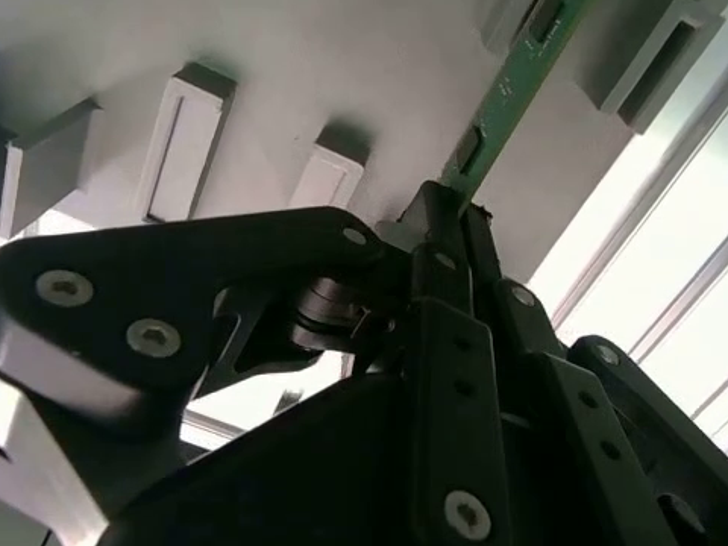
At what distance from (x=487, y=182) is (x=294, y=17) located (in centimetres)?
8.0

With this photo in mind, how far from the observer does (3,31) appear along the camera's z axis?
7.56 inches

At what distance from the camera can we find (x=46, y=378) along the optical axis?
0.234ft

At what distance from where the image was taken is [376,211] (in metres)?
0.208

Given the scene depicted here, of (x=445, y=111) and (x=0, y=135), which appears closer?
(x=445, y=111)

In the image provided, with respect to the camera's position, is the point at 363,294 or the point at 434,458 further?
the point at 363,294

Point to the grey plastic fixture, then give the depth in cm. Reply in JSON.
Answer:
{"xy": [329, 176], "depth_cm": 19.3}

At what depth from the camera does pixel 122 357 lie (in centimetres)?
7.2

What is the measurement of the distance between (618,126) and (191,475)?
16.7cm

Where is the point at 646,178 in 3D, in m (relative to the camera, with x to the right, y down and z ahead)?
(0.097, -0.033, 0.199)

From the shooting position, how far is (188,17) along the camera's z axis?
0.181 meters

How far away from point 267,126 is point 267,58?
0.072 feet

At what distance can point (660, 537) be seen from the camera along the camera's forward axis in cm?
7.1

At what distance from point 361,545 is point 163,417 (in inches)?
1.09

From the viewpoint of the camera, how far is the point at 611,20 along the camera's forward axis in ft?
0.538

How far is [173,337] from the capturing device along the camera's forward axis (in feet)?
0.254

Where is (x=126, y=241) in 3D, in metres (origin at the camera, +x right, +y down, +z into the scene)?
(-0.034, -0.005, 0.089)

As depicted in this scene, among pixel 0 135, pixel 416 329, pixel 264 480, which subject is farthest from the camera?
pixel 0 135
